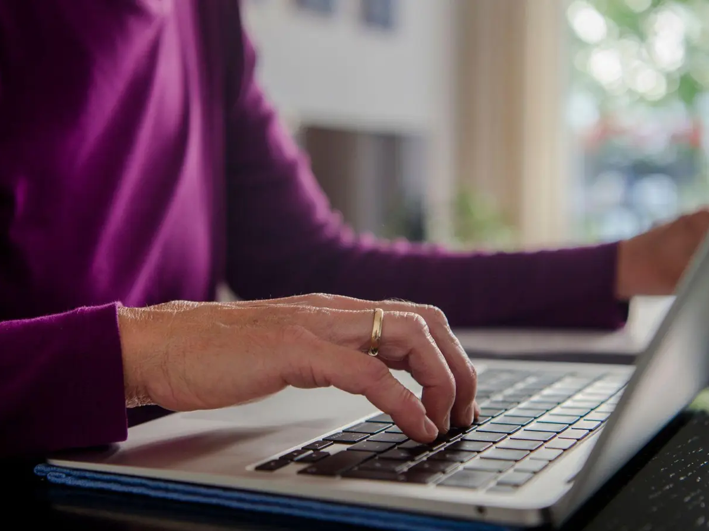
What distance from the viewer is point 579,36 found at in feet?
17.0

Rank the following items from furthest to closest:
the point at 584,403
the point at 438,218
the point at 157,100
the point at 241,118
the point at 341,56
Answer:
the point at 438,218
the point at 341,56
the point at 241,118
the point at 157,100
the point at 584,403

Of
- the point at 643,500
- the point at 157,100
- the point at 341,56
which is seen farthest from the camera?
the point at 341,56

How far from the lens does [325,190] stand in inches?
152

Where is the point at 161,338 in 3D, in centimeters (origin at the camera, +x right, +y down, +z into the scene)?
(-12, 4, 53)

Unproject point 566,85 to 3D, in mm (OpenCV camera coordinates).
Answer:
(1230, -1047, 5149)

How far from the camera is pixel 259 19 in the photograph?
362 cm

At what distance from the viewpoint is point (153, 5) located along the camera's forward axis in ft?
2.83

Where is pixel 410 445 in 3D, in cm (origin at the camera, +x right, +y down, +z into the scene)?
(3, 10, 50)

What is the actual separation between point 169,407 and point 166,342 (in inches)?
1.7

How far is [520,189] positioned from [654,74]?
972 mm

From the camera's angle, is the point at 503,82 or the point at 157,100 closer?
the point at 157,100

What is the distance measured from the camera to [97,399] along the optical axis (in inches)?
20.3

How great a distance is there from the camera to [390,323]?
541 millimetres

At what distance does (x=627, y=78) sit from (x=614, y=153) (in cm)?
44

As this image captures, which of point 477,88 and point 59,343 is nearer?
point 59,343

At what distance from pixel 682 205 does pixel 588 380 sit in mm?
4651

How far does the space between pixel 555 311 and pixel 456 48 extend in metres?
4.54

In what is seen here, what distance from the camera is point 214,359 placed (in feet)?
1.72

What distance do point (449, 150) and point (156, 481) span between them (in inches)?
198

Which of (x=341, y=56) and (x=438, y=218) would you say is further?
(x=438, y=218)

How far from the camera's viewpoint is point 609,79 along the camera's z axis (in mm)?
5143

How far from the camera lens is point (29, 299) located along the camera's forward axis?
2.31ft
